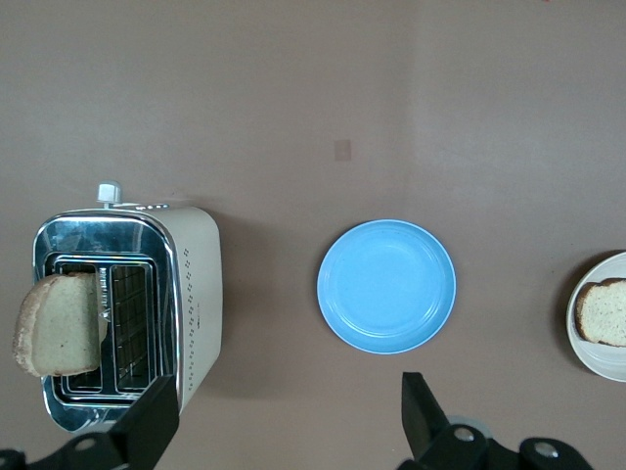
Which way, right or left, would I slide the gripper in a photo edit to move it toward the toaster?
left
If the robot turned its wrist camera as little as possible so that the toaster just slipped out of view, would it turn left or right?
right
